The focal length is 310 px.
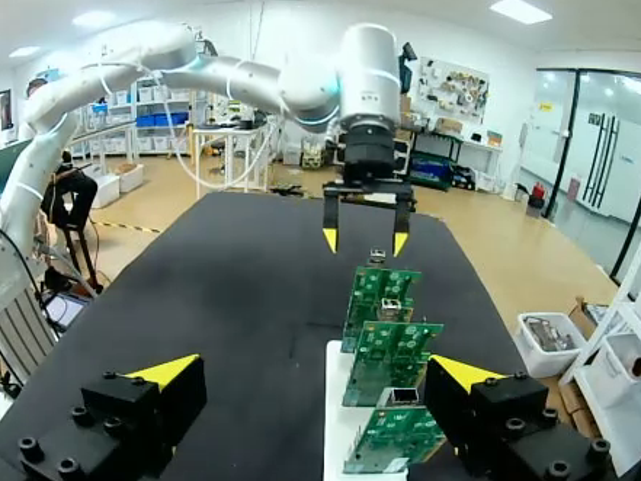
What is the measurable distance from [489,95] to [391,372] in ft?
15.37

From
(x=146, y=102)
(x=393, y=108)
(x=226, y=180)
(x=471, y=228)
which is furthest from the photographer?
(x=146, y=102)

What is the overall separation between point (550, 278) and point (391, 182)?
2.40 metres

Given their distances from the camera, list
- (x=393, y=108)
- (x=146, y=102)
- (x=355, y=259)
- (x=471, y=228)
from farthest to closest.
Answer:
(x=146, y=102) > (x=471, y=228) > (x=355, y=259) > (x=393, y=108)

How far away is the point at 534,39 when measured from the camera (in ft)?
9.26

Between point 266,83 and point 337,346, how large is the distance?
439mm

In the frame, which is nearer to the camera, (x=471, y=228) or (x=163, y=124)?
(x=471, y=228)

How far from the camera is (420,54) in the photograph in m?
3.52

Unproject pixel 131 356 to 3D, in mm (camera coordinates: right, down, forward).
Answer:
(-241, 145, 316)

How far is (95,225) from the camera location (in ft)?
7.02

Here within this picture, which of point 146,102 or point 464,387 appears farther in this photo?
point 146,102

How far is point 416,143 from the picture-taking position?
4.07 m

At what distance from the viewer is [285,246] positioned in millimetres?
613

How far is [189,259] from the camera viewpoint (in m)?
0.53

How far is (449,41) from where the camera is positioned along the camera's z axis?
11.022ft

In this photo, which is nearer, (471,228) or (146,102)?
(471,228)

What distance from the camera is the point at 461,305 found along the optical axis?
18.97 inches

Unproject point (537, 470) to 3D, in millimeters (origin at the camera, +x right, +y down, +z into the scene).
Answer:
(42, 44, 35)

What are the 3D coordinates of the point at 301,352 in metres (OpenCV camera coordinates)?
(-0.024, 0.141, 0.371)

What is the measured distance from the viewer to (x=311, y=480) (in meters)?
0.22

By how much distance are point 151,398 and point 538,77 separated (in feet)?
17.30

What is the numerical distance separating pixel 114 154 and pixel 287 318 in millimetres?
5095

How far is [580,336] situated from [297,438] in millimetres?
1592
